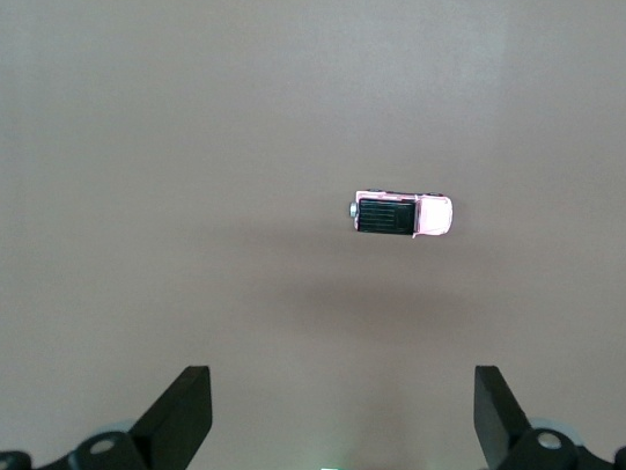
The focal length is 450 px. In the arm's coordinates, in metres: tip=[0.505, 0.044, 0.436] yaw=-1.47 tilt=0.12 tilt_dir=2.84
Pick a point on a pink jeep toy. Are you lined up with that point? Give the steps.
Pink jeep toy: pixel (402, 214)
Where the gripper would land: (381, 185)
Gap right in the picture ≈ 0.027 m
Gap up in the picture ≈ -0.033 m
Picture right, in the arm's axes = (cos(yaw), sin(yaw)) = (cos(-1.47), sin(-1.47)) = (0.101, -0.995)
Picture up, in the arm's axes = (-sin(yaw), cos(yaw)) = (0.995, 0.101)
Move = gap right × picture right + gap up × picture up = 0.027 × (0.101, -0.995) + (-0.033) × (0.995, 0.101) = (-0.030, -0.030) m
Goal = tip + move = (0.505, 0.044) + (-0.030, -0.030) = (0.475, 0.014) m
Distance to move = √((-0.030)² + (-0.030)²) = 0.042 m
Lined up (within 0.02 m)? 0.042 ≥ 0.02, so no
